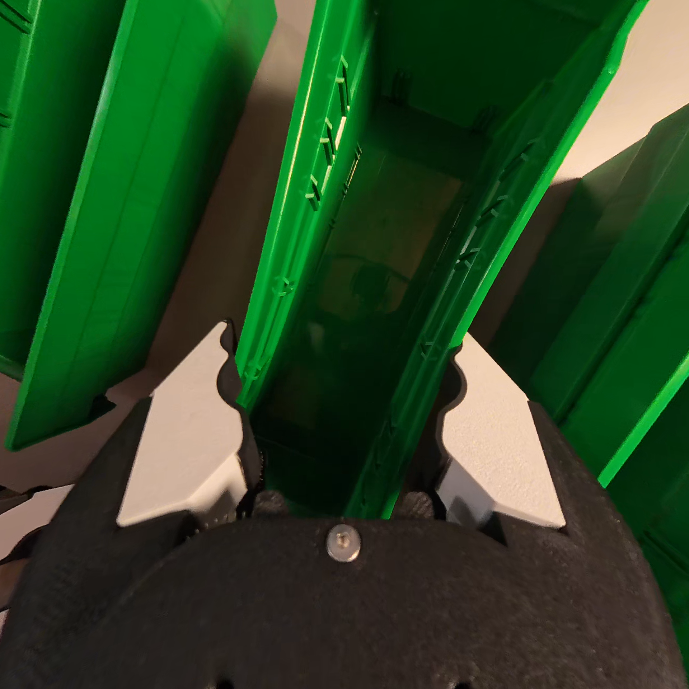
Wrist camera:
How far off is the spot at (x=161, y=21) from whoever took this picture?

That's 10.9 centimeters.

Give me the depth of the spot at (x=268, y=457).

Somewhere near 21.5 centimeters.

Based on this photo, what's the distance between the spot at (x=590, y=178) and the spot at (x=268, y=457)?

27.8 centimeters or so.

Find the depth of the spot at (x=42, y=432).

It's about 15.5 centimeters away.

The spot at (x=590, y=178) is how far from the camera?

The camera is 17.4 centimeters from the spot at (x=590, y=178).

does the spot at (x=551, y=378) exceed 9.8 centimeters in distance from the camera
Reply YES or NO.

YES

